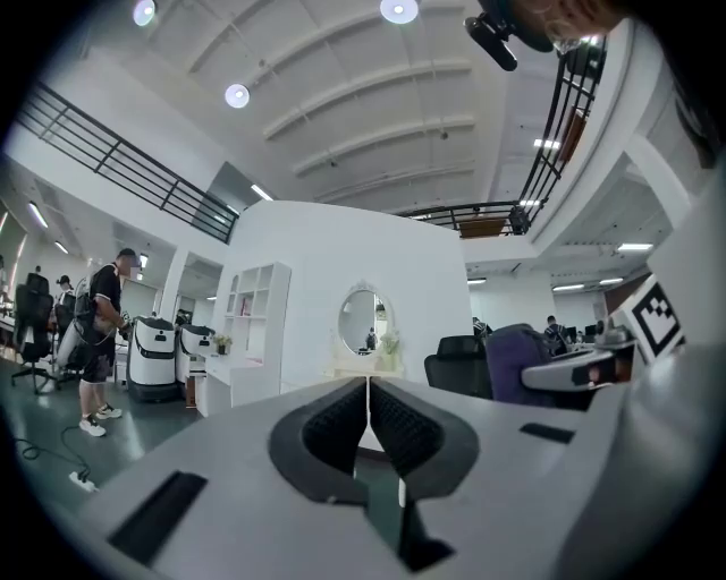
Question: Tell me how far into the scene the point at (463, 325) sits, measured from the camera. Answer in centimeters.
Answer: 121 cm, roughly.

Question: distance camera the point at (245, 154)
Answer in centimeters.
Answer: Close to 329 cm.

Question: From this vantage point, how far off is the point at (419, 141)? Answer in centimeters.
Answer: Approximately 365 cm.

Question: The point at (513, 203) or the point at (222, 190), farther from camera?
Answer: The point at (222, 190) sits farther back.

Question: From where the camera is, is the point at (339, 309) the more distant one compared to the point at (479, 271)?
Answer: no

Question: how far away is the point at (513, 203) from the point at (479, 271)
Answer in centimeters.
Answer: It comes to 163 cm.

